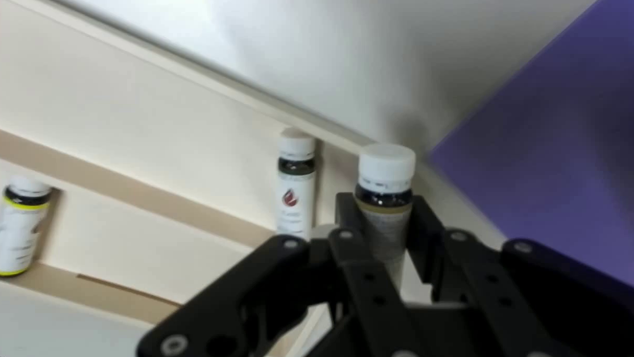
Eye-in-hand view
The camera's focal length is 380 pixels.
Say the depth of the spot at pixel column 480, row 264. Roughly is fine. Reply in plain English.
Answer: Relative to the camera, the spot at pixel column 480, row 264 sits at a depth of 4 in.
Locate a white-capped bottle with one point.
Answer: column 386, row 209
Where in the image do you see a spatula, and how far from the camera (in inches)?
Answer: I don't see a spatula.
